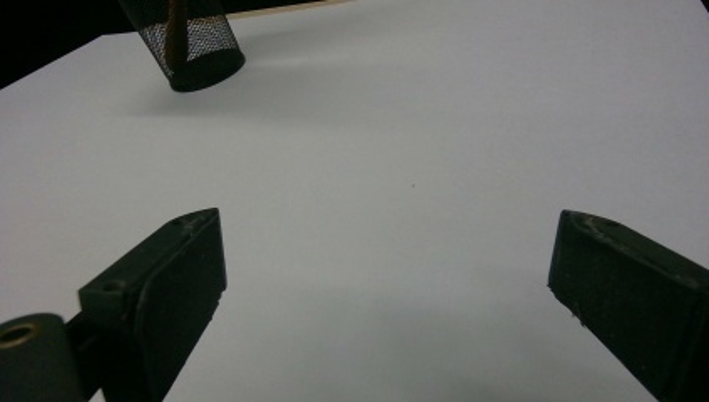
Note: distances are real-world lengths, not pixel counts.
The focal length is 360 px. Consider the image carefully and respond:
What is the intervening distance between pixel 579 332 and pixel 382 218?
93 mm

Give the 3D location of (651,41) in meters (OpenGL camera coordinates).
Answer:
(0.195, 0.104, -0.237)

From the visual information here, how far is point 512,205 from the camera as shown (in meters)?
0.168

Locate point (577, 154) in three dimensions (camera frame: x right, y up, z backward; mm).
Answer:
(112, 23, -180)

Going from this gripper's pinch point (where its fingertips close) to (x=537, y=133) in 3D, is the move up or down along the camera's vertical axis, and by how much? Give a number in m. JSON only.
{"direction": "up", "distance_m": 0.043}

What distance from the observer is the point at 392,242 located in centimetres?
16.9

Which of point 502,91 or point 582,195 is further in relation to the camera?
point 502,91

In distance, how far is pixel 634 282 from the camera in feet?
0.227

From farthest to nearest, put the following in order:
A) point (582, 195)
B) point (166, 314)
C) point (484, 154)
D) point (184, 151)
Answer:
point (184, 151)
point (484, 154)
point (582, 195)
point (166, 314)

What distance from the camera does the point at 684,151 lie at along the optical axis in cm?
16.7

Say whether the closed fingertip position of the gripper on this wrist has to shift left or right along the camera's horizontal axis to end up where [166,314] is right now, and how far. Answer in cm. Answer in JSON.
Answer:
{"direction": "left", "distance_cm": 4.3}

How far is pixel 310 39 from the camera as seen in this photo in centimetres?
38.3

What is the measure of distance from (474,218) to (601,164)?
6.8 cm

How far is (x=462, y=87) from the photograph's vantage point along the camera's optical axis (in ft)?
0.817

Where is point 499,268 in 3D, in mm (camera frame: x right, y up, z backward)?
(59, -28, -146)

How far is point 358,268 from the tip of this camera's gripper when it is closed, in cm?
5.6

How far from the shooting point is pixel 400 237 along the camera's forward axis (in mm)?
170

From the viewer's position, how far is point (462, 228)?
165mm

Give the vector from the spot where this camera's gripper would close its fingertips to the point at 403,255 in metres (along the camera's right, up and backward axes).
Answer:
(0.013, -0.018, -0.049)

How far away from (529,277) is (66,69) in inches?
25.55

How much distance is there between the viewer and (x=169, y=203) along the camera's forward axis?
0.232 meters

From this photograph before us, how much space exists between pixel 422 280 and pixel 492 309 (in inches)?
1.14

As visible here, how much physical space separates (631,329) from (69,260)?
266 millimetres

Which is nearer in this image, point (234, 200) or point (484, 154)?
point (484, 154)

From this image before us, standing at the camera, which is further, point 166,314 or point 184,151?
point 184,151

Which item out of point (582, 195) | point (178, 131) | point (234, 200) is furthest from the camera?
point (178, 131)

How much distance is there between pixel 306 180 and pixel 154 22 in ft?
0.747
